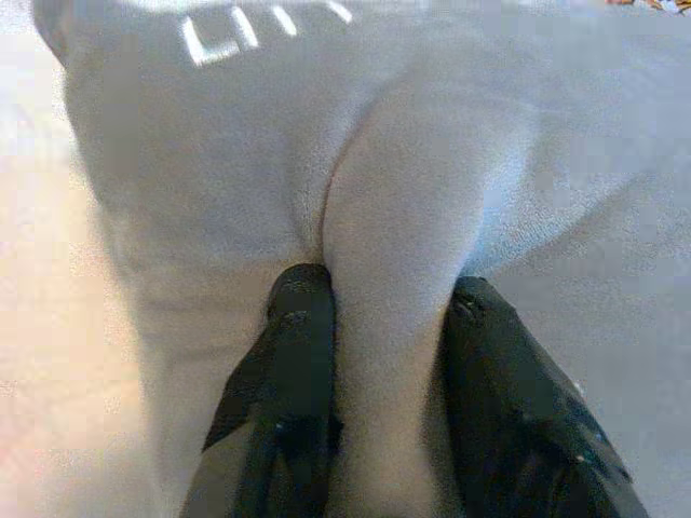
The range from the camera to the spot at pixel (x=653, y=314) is 9.8 cm.
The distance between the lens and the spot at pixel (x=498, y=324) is 7.1 cm.
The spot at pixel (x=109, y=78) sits 12.5 cm from the camera.
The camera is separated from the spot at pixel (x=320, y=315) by 7.4 cm.
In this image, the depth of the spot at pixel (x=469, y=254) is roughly 8.9 cm.
